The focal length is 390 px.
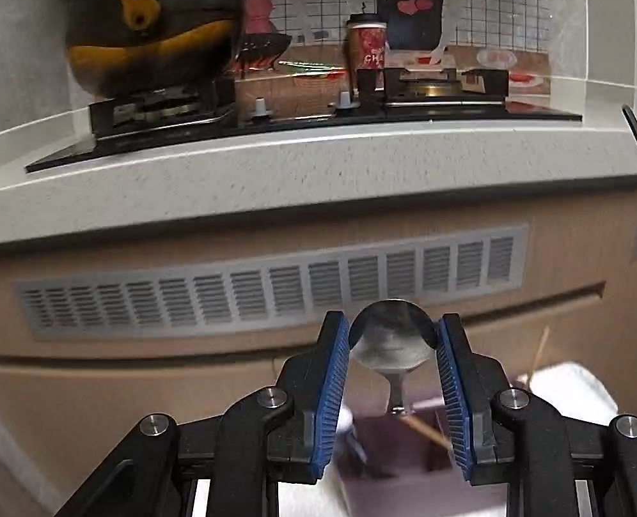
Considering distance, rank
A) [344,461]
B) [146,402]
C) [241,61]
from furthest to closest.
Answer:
[241,61] > [146,402] > [344,461]

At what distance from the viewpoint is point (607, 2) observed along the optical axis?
2.151 feet

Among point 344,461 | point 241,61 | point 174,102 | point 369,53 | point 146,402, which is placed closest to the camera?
point 344,461

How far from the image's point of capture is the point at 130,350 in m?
0.40

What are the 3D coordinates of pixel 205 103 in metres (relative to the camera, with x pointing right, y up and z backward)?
(-0.170, 0.216, -0.520)

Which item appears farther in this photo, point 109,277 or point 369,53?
point 369,53

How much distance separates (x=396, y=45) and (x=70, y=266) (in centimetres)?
79.1

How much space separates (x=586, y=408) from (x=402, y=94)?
504mm

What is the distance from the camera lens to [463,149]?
31.1 cm

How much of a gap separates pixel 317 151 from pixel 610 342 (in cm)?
53.8

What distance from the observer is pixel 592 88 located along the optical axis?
82.0 centimetres

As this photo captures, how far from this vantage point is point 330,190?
31.8cm

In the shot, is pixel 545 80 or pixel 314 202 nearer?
pixel 314 202

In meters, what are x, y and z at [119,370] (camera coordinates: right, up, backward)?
(-0.244, -0.137, -0.421)

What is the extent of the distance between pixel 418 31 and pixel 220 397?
0.84 m

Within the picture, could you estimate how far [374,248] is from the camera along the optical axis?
1.220 feet

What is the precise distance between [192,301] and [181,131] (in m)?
0.25

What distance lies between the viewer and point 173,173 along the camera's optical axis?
0.30m

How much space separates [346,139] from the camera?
0.987ft

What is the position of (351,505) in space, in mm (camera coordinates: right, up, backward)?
(18, -218, -296)

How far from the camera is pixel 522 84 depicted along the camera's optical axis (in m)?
0.83

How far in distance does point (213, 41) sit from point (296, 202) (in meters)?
0.31

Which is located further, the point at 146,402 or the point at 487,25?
the point at 487,25
